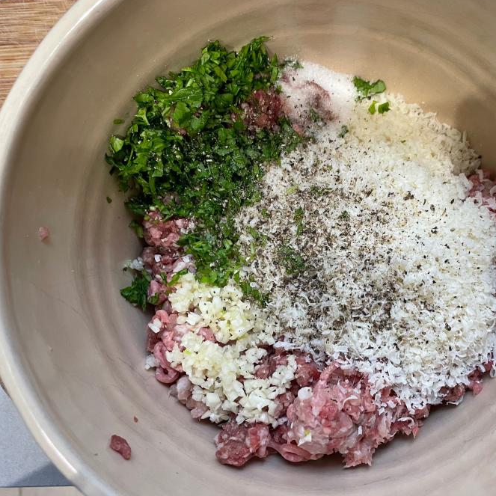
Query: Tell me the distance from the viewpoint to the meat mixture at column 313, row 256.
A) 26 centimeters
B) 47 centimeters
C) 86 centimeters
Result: A) 26 centimeters
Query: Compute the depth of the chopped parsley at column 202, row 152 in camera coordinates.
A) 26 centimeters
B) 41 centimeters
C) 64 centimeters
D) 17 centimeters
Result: A) 26 centimeters
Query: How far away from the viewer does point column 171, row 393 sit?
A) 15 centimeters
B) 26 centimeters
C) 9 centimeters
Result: B) 26 centimeters
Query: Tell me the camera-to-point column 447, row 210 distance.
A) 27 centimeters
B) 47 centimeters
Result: A) 27 centimeters
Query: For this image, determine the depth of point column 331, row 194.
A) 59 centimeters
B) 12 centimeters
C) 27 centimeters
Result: C) 27 centimeters
